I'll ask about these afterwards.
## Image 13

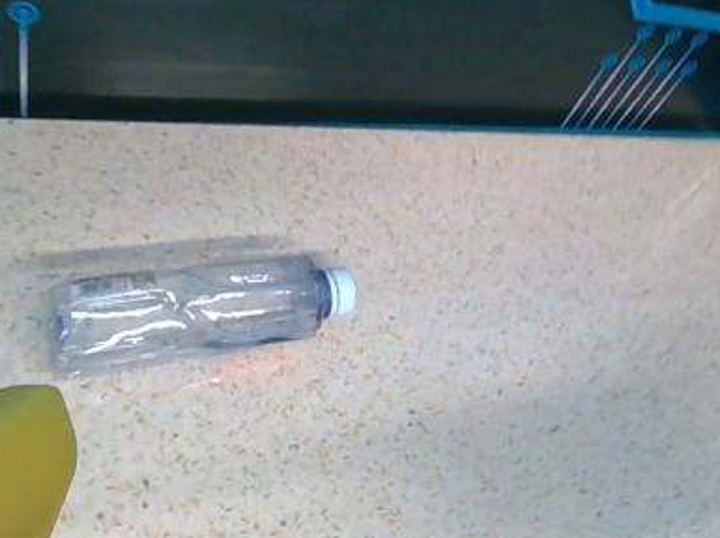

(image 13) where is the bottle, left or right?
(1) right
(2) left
(2)
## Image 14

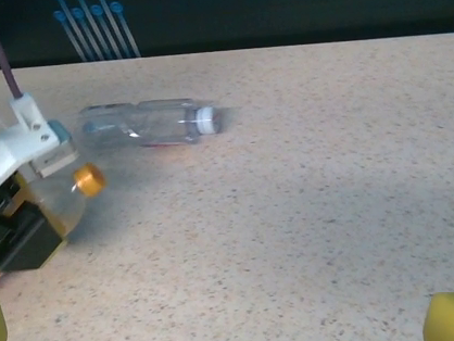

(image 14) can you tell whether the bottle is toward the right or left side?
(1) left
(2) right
(1)
